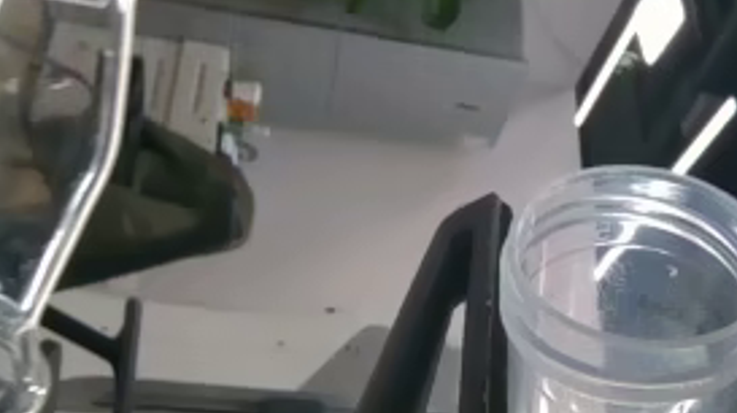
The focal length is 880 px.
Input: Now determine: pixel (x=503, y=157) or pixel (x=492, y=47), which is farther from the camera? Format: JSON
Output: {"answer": "pixel (x=503, y=157)"}
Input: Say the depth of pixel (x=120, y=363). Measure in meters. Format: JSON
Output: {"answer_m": 1.37}
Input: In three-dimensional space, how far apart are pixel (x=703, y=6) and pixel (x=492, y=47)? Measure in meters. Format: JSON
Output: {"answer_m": 2.09}
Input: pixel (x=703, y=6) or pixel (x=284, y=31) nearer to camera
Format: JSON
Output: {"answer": "pixel (x=284, y=31)"}
